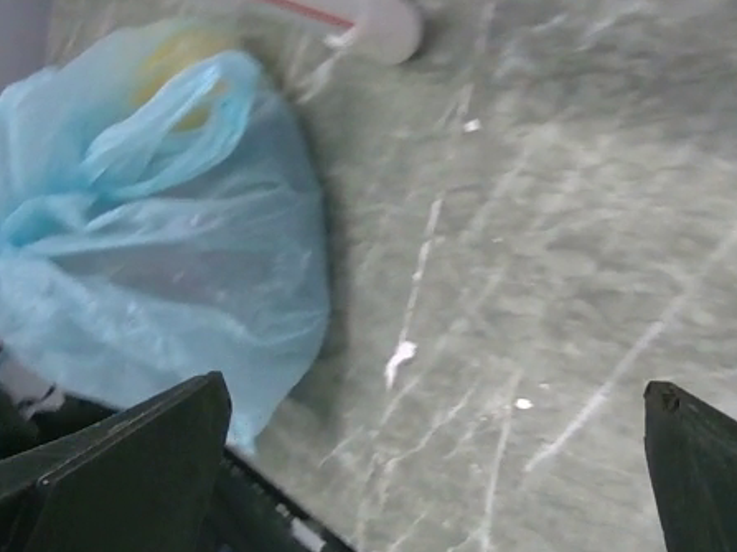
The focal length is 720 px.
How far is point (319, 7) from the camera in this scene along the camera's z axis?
1.097ft

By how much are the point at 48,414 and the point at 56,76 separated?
251 mm

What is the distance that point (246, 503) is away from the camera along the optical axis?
0.49 meters

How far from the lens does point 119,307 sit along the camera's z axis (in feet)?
1.24

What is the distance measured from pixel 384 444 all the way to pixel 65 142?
0.798 feet

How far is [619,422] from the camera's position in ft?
1.00

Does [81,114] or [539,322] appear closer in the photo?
[539,322]

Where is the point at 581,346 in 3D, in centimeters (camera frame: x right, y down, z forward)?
(9.8, 3.3, 32.0)

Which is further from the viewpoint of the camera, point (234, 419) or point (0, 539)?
point (234, 419)

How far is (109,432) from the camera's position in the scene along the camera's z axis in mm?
113

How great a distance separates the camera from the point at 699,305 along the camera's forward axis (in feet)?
0.92

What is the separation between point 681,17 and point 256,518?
15.52 inches

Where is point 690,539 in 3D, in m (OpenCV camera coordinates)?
(0.053, 0.044, 0.112)

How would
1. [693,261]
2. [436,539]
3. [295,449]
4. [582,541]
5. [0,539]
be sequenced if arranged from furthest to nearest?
[295,449], [436,539], [582,541], [693,261], [0,539]

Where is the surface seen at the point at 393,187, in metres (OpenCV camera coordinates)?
(0.015, -0.049, 0.404)

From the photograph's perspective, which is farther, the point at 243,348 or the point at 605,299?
the point at 243,348

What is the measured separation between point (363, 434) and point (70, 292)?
0.568ft

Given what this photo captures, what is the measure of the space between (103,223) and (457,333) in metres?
0.20

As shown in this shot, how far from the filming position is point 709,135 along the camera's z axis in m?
0.28

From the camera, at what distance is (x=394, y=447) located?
15.82 inches

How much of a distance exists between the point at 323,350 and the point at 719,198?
0.821 ft

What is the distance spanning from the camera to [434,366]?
0.38 m

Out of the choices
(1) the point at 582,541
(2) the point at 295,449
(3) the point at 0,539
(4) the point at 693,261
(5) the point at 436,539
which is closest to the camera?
(3) the point at 0,539
